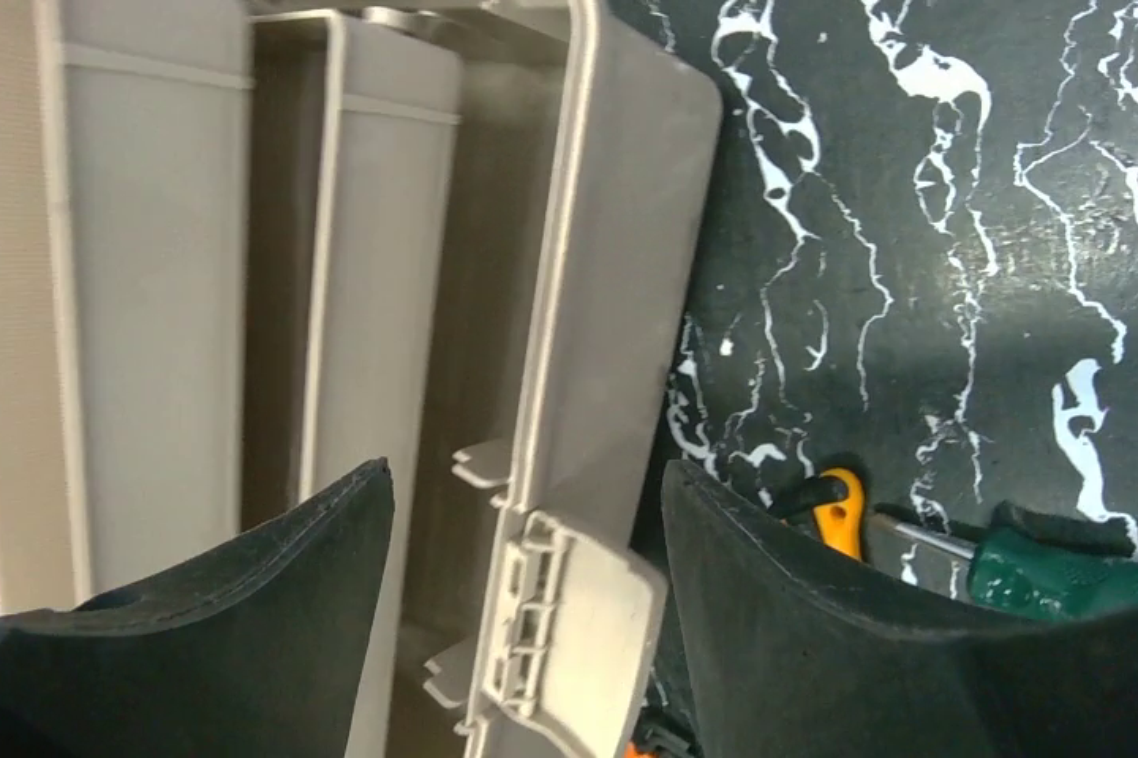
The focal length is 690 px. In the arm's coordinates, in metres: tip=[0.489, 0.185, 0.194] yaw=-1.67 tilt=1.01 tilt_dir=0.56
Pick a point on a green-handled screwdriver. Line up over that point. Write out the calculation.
Green-handled screwdriver: at (1066, 577)
Where the gripper would land: (809, 384)
Offset right in the picture: about 0.088 m
Offset up in the picture: about -0.049 m
Picture right, in the arm's axes = (cos(yaw), sin(yaw)) = (cos(-1.67), sin(-1.67)) = (-0.099, -0.995)
Picture up, in the arm's axes = (-sin(yaw), cos(yaw)) = (0.995, -0.099)
Move = offset right * picture right + offset up * picture up = 0.088 * (-0.099, -0.995) + (-0.049) * (0.995, -0.099) = (-0.057, -0.083) m
New position = tip + move = (0.489, 0.185) + (-0.057, -0.083) = (0.432, 0.102) m
Length of the move = sqrt((-0.057)^2 + (-0.083)^2) = 0.101 m
Lined up to begin with (within 0.02 m)? 0.101 >= 0.02, so no
